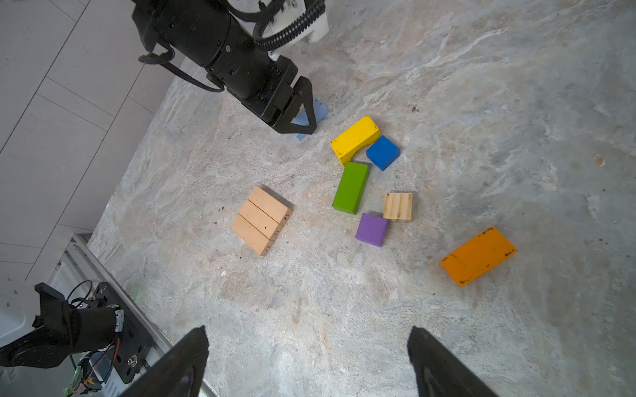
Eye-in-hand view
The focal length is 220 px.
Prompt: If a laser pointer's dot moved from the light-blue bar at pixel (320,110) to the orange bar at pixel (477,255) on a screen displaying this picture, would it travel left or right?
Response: right

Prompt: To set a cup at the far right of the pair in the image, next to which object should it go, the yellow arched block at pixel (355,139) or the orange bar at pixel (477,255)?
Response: the orange bar

